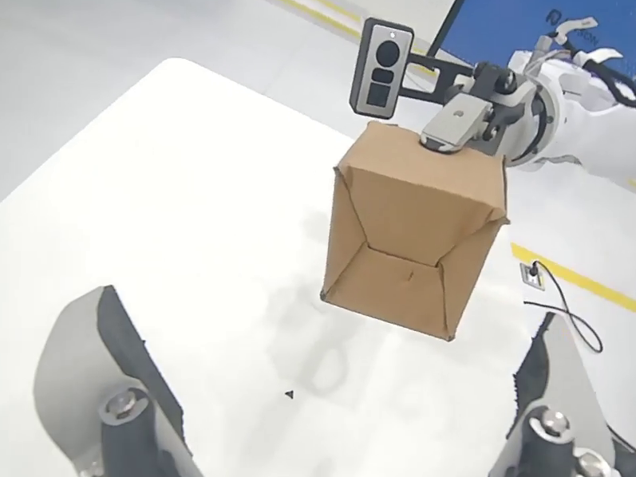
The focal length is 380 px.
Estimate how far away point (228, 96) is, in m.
0.539
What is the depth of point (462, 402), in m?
0.402
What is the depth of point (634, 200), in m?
2.829
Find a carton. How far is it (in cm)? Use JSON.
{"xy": [414, 228], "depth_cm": 17.8}
